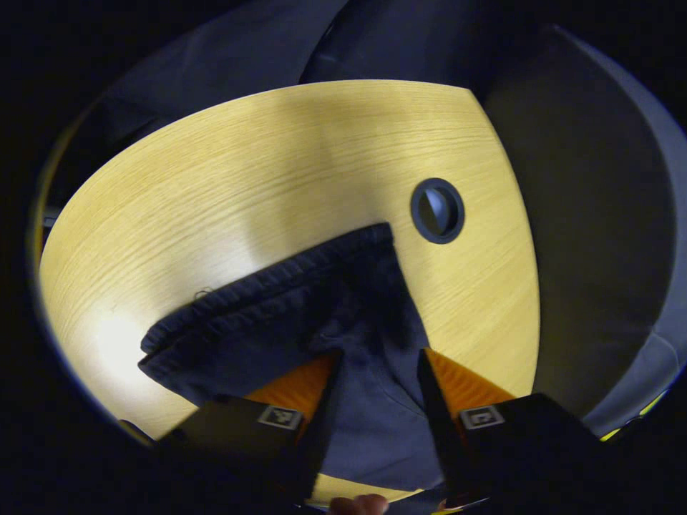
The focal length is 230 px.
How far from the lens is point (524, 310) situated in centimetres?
23.9

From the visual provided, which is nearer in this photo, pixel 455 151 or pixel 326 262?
pixel 326 262

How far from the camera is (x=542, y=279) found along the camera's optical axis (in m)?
0.236

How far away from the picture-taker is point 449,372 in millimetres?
101

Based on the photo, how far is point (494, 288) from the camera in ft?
0.703

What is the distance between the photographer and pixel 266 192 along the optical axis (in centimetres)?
14.6

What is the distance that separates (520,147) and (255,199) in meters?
0.289

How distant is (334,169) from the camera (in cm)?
15.8

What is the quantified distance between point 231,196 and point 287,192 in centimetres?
4.0

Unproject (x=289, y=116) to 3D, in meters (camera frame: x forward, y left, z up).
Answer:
(0.144, 0.049, 0.123)

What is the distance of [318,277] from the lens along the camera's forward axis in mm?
154

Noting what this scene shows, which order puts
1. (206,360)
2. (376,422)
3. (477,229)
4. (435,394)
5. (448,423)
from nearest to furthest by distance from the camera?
1. (448,423)
2. (435,394)
3. (206,360)
4. (376,422)
5. (477,229)

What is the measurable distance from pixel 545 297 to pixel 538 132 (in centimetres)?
26.7

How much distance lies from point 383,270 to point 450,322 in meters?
0.100

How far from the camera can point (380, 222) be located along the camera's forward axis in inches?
6.58

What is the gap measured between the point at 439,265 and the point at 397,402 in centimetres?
15.4

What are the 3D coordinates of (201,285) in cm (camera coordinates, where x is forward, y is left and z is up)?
(13.6, 10.0, -2.1)

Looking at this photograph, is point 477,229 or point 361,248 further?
point 477,229

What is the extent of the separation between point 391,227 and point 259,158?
0.117 m

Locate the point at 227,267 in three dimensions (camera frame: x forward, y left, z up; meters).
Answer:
(0.142, 0.080, -0.007)

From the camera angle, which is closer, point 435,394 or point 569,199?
point 435,394

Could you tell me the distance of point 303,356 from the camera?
0.148 metres

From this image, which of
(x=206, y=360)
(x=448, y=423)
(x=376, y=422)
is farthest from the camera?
(x=376, y=422)
